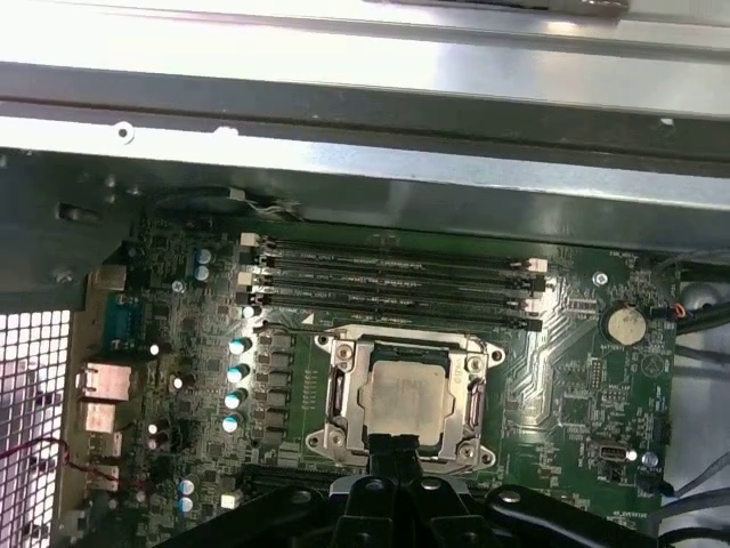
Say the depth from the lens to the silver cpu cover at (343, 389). about 238 millimetres
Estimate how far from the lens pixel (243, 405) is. about 246 millimetres
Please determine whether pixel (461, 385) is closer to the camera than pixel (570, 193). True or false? false
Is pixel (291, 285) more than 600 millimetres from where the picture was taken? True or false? false
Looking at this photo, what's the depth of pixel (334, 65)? about 272 millimetres
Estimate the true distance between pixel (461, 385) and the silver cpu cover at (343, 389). about 62 millimetres
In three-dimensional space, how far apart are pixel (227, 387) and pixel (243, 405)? about 13 millimetres
